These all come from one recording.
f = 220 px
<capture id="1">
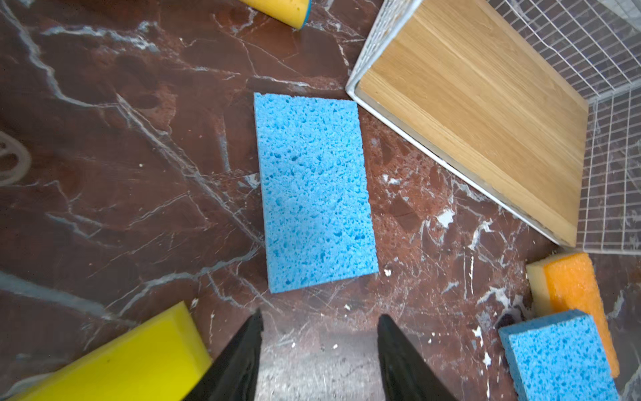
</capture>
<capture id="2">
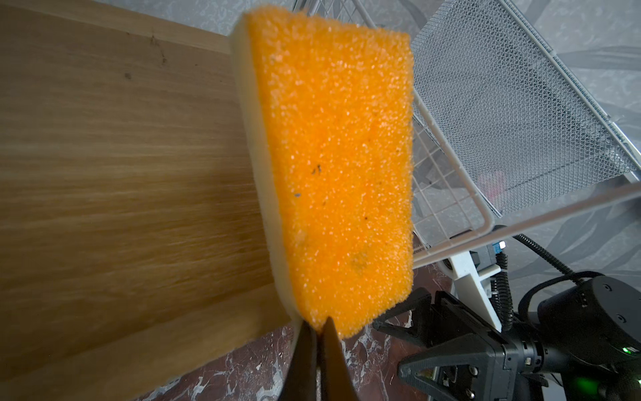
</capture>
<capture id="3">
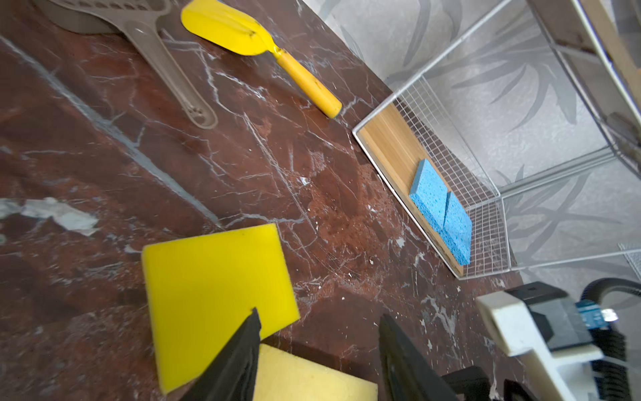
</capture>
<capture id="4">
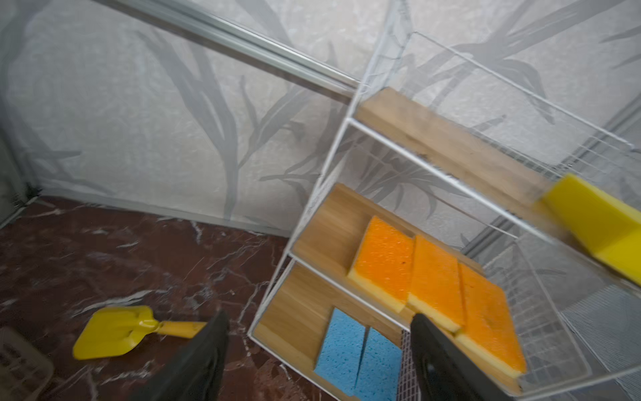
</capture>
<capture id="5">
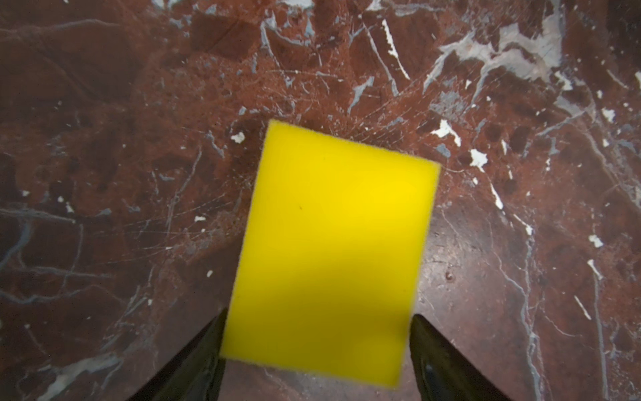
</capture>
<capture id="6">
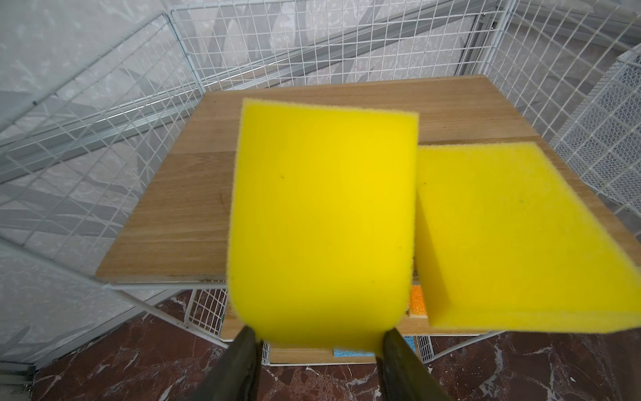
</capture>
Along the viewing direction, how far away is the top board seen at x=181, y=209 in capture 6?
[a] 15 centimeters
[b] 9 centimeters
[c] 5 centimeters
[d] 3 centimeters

[a]

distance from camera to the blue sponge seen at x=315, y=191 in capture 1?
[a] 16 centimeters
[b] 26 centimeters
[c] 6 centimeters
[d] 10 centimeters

[a]

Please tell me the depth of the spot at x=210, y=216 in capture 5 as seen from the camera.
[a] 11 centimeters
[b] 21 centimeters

[a]

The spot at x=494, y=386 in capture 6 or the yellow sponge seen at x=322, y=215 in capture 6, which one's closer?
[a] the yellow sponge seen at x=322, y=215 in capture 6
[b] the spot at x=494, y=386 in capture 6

[a]

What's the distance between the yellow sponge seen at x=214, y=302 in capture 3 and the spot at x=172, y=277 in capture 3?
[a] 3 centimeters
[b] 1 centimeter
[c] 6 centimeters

[a]

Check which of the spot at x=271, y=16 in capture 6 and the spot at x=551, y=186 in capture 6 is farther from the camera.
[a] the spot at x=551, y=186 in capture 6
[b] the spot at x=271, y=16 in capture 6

[b]

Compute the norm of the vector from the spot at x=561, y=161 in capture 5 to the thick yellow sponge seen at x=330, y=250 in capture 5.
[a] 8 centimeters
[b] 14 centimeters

[b]

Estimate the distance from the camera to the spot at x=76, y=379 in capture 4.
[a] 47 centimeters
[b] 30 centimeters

[b]

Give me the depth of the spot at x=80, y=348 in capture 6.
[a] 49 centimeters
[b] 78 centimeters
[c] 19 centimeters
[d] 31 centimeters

[a]

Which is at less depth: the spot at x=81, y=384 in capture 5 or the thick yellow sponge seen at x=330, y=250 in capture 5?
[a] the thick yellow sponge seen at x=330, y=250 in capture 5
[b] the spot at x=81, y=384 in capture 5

[a]

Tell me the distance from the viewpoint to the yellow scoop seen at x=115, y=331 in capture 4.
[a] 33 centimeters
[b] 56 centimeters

[a]

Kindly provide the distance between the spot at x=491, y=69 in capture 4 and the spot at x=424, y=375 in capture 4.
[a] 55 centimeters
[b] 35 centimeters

[a]

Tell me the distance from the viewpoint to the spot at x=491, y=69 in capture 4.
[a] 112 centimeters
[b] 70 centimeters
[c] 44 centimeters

[c]

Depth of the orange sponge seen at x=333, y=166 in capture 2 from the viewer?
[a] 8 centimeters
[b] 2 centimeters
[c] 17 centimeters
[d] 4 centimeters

[a]

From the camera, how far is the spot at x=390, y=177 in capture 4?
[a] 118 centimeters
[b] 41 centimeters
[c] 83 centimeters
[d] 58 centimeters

[d]

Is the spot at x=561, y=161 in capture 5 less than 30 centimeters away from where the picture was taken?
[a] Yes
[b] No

[a]

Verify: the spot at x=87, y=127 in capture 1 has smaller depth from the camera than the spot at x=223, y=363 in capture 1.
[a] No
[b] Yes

[a]

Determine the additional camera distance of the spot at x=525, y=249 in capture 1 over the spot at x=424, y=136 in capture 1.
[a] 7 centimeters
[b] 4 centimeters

[b]

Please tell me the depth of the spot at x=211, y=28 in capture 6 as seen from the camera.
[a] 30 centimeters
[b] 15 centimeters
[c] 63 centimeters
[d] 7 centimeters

[a]

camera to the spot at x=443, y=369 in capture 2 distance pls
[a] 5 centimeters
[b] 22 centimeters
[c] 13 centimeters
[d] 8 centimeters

[b]

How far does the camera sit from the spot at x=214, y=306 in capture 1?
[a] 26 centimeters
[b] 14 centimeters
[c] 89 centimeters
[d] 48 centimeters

[b]

